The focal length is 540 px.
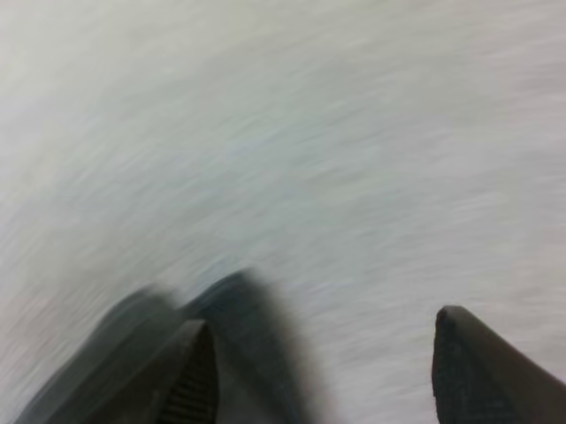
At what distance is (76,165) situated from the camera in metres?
0.371

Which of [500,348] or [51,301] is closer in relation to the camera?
[500,348]

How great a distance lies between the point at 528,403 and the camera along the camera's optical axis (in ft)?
0.237

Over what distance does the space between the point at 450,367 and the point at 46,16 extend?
0.413 m

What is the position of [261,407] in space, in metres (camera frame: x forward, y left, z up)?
(0.320, 0.020, -0.110)

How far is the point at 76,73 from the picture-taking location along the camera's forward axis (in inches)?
15.34

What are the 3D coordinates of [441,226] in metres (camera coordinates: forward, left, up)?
(0.345, -0.094, -0.003)

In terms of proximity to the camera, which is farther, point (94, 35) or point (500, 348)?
point (94, 35)

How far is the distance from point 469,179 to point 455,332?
274 millimetres

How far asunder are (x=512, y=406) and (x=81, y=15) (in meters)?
0.418

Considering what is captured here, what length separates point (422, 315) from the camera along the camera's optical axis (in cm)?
33.0

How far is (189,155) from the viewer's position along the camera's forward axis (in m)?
0.368

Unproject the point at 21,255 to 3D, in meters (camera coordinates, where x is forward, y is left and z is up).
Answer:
(0.355, 0.179, -0.022)

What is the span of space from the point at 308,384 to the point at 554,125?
23.2 cm

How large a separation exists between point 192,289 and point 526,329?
8.09 inches

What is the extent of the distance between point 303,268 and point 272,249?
24 mm

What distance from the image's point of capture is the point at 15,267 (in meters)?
0.353

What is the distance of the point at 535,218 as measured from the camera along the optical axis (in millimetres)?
342

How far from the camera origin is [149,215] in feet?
1.175

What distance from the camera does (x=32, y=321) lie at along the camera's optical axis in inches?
13.50
